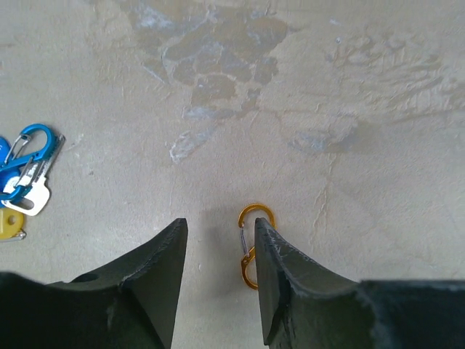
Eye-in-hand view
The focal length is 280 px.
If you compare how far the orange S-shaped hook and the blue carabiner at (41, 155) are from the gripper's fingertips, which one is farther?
the blue carabiner
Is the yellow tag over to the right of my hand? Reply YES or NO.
NO
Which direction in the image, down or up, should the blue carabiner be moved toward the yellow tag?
down
